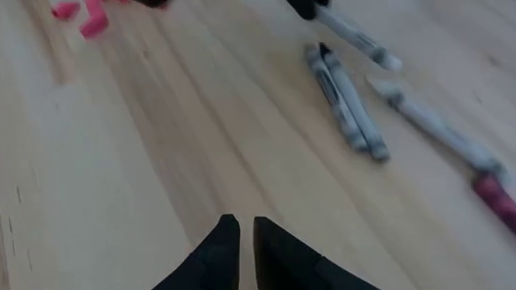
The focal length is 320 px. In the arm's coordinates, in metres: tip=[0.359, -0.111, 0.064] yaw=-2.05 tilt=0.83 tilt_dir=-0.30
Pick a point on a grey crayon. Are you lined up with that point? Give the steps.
Grey crayon: at (351, 131)
Going straight down, the gripper lands at: (264, 264)
Offset right in the image ≈ 0.053 m
Offset up in the image ≈ 0.071 m
Image right, in the arm's axes = (cos(yaw), sin(yaw)) = (cos(-2.05), sin(-2.05)) = (-0.461, -0.887)
Image up, in the arm's axes = (-sin(yaw), cos(yaw)) = (0.887, -0.461)
Move = offset right × image right + offset up × image up = 0.053 × (-0.461, -0.887) + 0.071 × (0.887, -0.461) = (0.039, -0.080) m
Target = tip + move = (0.359, -0.111) + (0.039, -0.080) = (0.398, -0.191) m
Distance to move = √(0.039² + (-0.080)²) = 0.089 m
Lined up (within 0.02 m)? 0.089 ≥ 0.02, so no
